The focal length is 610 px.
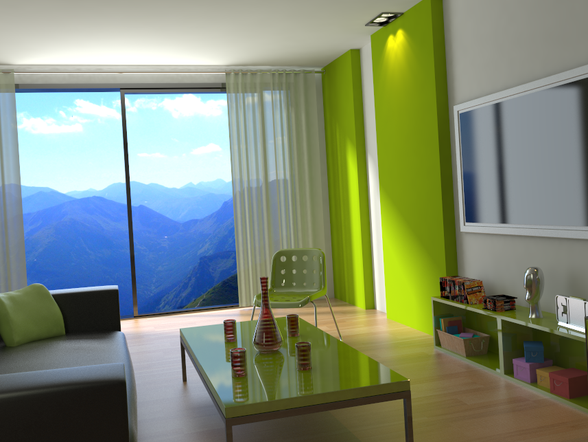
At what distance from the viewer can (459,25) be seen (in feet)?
14.5

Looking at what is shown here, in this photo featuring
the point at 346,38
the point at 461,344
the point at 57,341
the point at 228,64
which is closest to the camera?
the point at 57,341

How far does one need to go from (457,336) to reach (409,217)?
1213 mm

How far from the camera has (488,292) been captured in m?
4.32

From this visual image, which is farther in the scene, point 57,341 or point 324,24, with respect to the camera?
point 324,24

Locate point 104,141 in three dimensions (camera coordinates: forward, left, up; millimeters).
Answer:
(12187, 3828, 1609)

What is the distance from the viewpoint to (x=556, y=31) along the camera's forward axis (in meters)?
3.50

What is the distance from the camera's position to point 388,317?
5.69 metres

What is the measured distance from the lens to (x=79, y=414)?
1.86 m

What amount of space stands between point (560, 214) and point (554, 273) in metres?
0.38

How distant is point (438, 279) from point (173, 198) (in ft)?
28.5

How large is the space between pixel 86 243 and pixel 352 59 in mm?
7895

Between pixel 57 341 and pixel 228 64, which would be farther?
pixel 228 64

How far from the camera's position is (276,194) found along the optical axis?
21.9ft

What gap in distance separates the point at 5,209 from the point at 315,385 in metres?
4.45

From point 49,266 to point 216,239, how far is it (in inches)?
131

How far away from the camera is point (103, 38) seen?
5.17 m

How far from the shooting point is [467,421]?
3074 mm

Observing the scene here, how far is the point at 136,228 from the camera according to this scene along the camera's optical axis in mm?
12413

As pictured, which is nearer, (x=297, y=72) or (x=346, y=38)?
(x=346, y=38)

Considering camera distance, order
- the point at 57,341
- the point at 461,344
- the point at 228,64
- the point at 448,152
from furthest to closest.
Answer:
the point at 228,64 > the point at 448,152 > the point at 461,344 > the point at 57,341

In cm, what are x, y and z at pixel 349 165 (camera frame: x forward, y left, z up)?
(635, -58, 58)

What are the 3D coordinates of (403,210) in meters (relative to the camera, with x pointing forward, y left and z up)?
(5.24, -0.94, 0.10)
